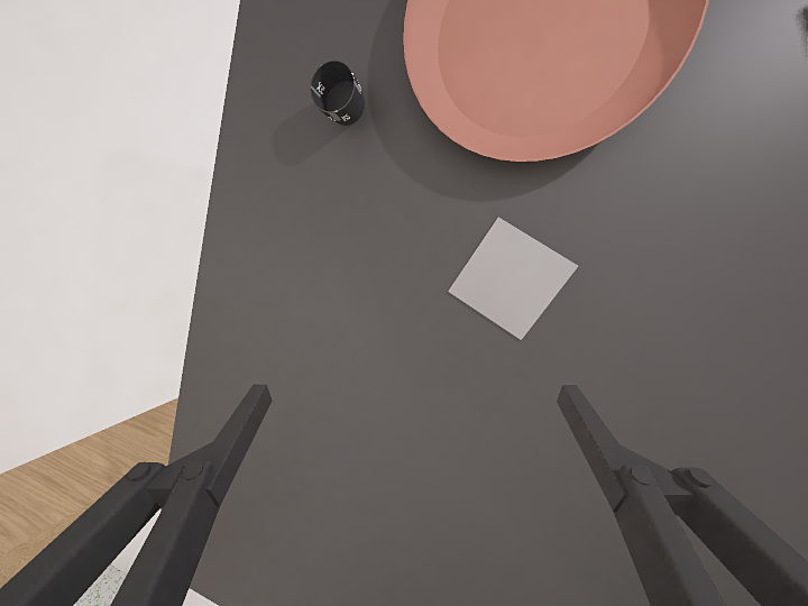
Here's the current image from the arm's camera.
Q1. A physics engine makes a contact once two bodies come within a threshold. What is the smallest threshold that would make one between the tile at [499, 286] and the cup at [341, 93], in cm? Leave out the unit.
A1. 18.2

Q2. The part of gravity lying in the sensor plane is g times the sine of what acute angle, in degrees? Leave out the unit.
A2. 15

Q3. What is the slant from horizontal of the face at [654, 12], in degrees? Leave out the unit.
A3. 24

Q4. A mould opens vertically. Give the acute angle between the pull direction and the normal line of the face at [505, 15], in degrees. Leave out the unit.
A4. 0

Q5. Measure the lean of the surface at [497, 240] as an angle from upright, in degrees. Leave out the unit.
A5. 90

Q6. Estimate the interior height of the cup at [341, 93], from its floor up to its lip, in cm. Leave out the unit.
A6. 2.8

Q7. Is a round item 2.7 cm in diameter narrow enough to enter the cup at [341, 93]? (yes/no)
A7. yes

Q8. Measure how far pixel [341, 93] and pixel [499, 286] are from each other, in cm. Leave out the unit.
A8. 26.4

